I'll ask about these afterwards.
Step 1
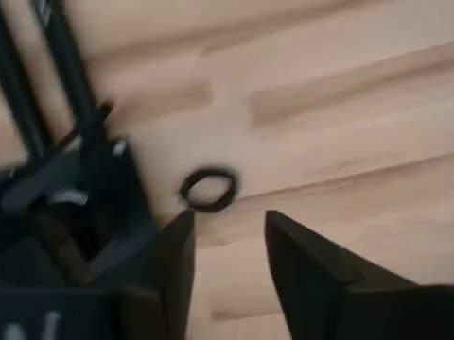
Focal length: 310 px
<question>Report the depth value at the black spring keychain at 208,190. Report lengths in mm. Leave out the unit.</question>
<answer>296</answer>
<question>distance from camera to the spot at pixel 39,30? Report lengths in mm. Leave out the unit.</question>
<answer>241</answer>
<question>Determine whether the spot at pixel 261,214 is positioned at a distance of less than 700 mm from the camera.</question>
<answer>yes</answer>
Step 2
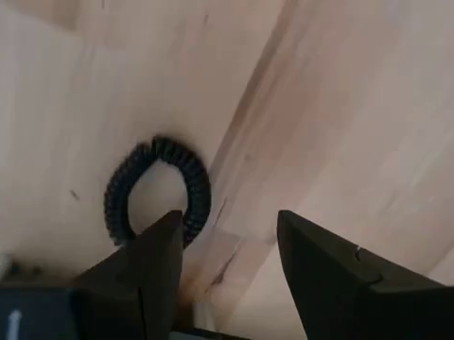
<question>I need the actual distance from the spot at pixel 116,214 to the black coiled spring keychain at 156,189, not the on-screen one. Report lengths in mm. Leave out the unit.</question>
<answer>21</answer>
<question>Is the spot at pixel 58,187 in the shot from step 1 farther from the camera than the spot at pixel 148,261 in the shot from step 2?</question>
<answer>yes</answer>
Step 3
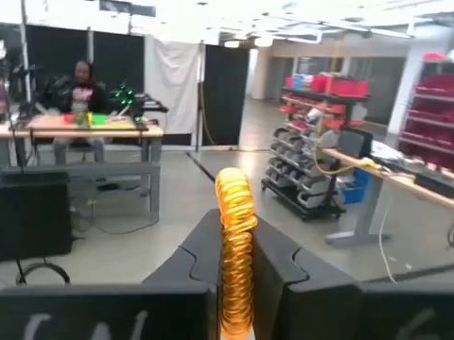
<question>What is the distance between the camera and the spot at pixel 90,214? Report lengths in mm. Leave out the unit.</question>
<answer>2757</answer>
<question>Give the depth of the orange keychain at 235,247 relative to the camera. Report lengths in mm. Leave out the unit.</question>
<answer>89</answer>
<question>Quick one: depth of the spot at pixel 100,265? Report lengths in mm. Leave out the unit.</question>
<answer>2107</answer>
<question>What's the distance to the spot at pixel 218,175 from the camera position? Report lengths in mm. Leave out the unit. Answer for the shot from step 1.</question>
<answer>288</answer>
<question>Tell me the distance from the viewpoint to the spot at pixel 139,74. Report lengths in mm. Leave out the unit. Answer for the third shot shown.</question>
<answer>4055</answer>
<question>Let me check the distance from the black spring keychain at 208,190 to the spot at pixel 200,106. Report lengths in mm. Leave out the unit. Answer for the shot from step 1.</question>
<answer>80</answer>
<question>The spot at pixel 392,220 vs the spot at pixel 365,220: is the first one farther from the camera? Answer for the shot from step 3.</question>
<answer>yes</answer>
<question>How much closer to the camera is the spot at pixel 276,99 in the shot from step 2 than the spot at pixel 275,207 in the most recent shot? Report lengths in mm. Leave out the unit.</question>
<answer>3325</answer>
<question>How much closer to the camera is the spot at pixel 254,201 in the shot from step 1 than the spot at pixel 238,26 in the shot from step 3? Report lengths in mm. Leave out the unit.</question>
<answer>4266</answer>
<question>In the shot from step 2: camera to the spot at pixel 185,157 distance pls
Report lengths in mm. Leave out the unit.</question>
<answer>127</answer>
